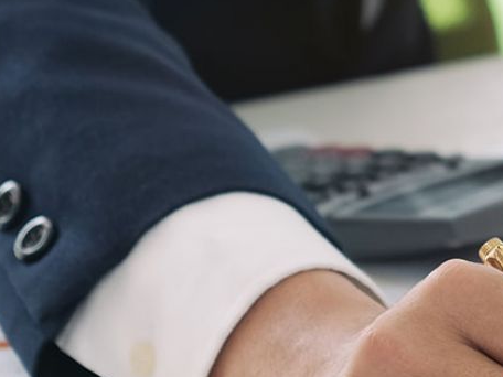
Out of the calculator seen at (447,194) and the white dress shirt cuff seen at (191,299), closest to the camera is the white dress shirt cuff.
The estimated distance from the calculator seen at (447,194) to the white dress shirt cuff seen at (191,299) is 18.4 centimeters.
